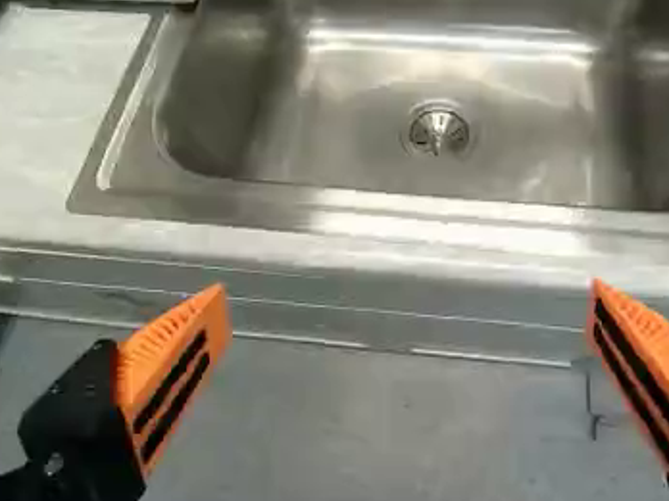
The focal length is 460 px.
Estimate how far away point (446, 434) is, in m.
1.08
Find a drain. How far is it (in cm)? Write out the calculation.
Location: (439, 133)
Edge pixels: (406, 131), (470, 131)
Size in the image = 470 − 406 = 64 px
Real size ≈ 9.3 cm
Distance from the camera = focal length × real size ÷ size in the image = 460 × 9.3 ÷ 64 = 66.8 cm
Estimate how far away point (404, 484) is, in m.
1.04
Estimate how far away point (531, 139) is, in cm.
65.7
